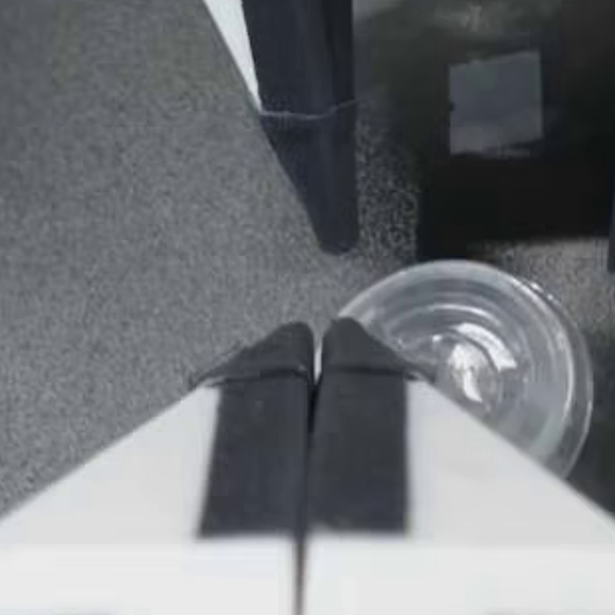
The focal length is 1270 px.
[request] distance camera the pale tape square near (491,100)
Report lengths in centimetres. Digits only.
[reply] 25.5
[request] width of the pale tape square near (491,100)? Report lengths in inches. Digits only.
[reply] 0.7
